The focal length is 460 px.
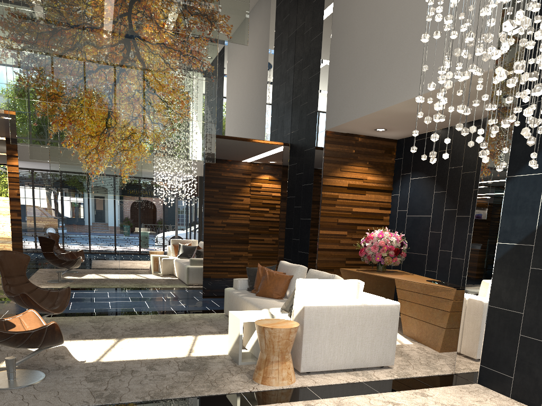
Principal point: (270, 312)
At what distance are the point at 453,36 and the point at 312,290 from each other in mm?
2481

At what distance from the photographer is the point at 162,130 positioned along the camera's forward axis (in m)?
6.52

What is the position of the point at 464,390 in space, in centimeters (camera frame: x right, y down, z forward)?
(170, 69, 402)

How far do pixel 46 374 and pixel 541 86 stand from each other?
3995 millimetres

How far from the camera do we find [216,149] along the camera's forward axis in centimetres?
925

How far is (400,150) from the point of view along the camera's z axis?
728 centimetres

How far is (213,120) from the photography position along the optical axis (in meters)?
6.74

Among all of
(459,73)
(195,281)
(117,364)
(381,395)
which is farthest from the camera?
(195,281)

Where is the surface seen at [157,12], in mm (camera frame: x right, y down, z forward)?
(-1538, -4089, 6211)

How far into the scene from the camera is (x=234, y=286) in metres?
6.52

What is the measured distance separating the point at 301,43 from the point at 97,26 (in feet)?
10.9

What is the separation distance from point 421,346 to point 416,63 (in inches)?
125

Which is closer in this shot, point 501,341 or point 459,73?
point 459,73

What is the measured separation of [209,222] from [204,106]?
4.32m

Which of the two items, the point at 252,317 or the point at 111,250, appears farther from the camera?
the point at 111,250

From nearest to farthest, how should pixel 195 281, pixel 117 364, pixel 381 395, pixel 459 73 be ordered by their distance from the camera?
pixel 459 73, pixel 381 395, pixel 117 364, pixel 195 281

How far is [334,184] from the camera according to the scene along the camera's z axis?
23.4 ft

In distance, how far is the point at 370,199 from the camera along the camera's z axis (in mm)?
7403

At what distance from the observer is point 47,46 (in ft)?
19.2

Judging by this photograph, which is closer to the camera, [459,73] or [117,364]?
[459,73]

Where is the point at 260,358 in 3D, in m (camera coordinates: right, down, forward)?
(-0.09, 0.40, 3.99)

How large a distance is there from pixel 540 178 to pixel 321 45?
4.74 m

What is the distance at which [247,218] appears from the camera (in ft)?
36.6
